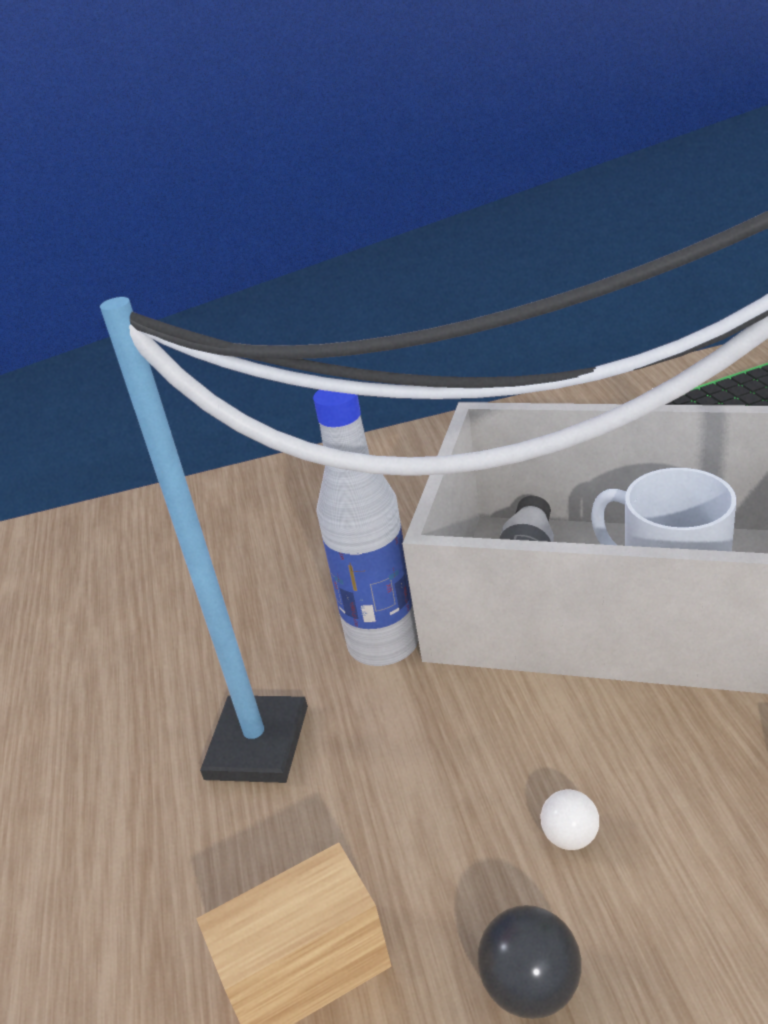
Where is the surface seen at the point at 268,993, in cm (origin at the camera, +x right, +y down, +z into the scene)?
(-6.3, 26.2, 52.9)

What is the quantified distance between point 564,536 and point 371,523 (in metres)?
0.244

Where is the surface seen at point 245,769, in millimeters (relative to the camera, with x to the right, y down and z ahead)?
(-98, 183, 692)

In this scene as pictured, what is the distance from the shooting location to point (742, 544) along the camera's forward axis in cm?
82.8

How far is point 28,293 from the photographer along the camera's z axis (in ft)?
10.405

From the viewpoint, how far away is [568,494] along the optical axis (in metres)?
0.870

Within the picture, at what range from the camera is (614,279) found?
1.541 feet

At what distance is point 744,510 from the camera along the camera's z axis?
832mm

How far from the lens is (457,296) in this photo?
3234mm

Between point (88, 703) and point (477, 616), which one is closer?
point (477, 616)

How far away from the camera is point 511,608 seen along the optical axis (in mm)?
714

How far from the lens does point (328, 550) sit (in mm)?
725

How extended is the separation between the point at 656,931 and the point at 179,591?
0.503 m

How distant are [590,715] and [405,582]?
0.552ft

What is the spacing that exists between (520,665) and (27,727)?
1.293 feet

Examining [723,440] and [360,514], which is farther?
[723,440]

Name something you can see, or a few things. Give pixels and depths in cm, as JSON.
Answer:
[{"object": "bottle", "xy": [363, 543], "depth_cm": 70.4}]

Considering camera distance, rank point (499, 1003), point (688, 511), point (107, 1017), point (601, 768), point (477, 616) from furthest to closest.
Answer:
1. point (688, 511)
2. point (477, 616)
3. point (601, 768)
4. point (107, 1017)
5. point (499, 1003)
